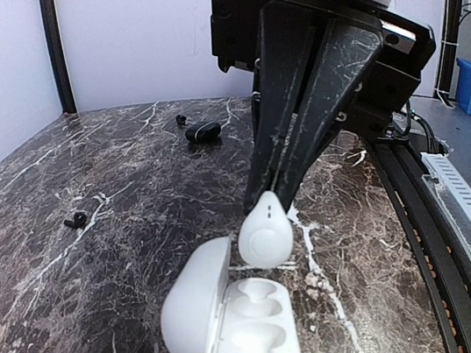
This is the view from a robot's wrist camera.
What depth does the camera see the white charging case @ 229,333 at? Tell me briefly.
Looks like 8.1 centimeters.
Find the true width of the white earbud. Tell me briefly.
Maybe 1.5 centimeters.
